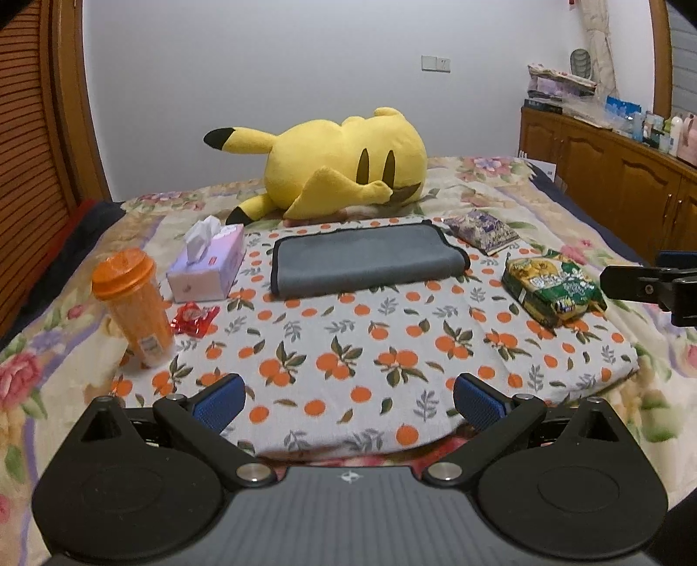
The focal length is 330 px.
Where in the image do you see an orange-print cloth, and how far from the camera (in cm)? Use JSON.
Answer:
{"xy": [349, 348], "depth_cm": 37.6}

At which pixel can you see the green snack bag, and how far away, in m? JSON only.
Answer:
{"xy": [551, 288], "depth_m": 0.392}

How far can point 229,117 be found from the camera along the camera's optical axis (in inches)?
56.89

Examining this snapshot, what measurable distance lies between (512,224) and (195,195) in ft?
3.018

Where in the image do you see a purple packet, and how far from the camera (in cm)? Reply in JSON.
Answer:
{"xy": [482, 231], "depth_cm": 56.0}

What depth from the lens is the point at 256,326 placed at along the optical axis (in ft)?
1.358

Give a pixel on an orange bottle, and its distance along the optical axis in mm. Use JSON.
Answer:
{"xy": [133, 305], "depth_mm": 294}

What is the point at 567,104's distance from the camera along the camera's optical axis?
1.205 metres

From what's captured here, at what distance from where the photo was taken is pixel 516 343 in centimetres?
36.7

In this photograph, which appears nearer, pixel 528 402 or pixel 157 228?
pixel 528 402

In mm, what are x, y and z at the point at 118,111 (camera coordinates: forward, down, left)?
(1241, -1091, 1339)

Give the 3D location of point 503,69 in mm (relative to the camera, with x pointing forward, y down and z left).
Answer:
(1416, -1399, -909)

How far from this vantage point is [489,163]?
1.024 m

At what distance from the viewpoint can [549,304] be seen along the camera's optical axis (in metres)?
0.376

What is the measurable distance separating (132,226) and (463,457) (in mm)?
917

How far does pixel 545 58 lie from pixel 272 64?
5.525 feet

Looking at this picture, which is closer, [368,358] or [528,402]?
[528,402]

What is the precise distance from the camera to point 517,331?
1.258ft

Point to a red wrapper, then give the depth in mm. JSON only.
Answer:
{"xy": [196, 318], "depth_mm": 409}

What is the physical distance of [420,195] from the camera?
2.531 ft

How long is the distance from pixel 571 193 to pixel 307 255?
1587 mm

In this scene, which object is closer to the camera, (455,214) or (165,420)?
(165,420)

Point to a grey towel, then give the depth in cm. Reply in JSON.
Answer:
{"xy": [364, 257], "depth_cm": 51.7}
